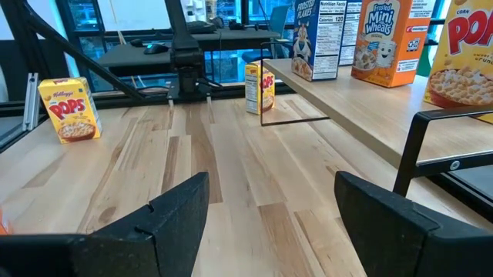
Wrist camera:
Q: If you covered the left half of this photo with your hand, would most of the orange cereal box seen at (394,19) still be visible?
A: Yes.
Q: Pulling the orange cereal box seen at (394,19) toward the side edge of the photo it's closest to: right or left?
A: Right.
